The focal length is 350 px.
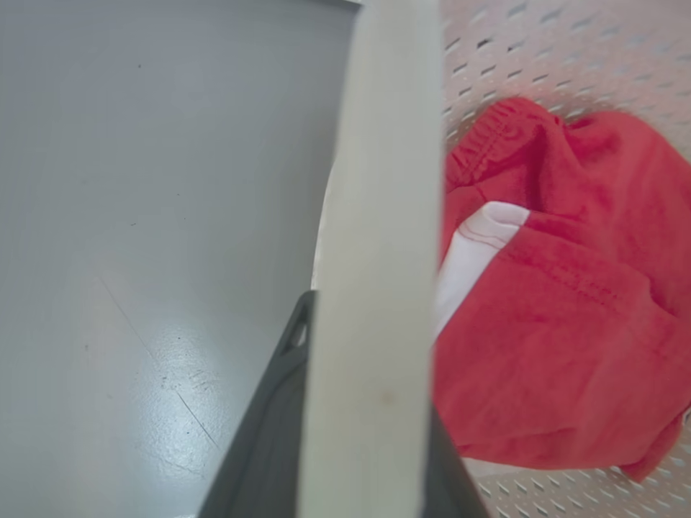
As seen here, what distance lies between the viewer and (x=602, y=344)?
0.138m

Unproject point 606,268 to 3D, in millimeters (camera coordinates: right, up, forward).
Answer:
(102, -4, 135)

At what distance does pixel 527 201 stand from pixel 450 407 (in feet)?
0.305

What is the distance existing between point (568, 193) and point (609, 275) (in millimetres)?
36

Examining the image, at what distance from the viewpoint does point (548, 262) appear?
0.138m

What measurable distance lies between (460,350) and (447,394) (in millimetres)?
19

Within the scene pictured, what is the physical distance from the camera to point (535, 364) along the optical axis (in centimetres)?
14.0

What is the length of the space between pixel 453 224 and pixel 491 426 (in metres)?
0.086

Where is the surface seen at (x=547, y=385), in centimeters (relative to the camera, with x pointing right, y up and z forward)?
(8.1, -5.1, 14.0)

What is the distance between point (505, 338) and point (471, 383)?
2.3 cm

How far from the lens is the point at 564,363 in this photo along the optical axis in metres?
0.140

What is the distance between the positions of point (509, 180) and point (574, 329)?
0.066 meters

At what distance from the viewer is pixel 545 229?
0.141m

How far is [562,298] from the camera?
139 mm

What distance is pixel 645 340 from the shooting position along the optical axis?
0.147 m

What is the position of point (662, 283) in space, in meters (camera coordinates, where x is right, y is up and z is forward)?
(0.146, -0.011, 0.158)

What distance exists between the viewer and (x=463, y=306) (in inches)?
5.66

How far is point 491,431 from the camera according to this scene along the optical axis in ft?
0.481
